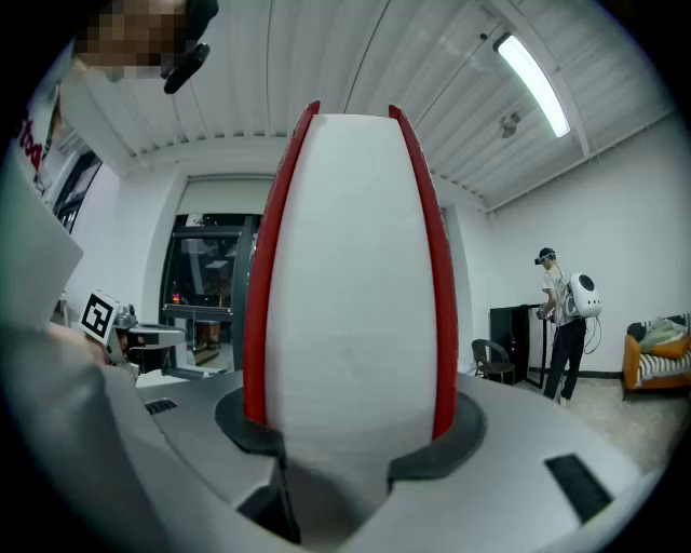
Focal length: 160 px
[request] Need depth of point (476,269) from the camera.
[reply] ~201.9 centimetres
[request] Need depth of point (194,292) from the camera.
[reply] ~134.6 centimetres
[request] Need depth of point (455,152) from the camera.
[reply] ~158.8 centimetres
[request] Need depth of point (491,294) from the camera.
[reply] ~203.7 centimetres
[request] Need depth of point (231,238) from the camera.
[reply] ~152.5 centimetres
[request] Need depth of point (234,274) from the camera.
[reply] ~144.1 centimetres
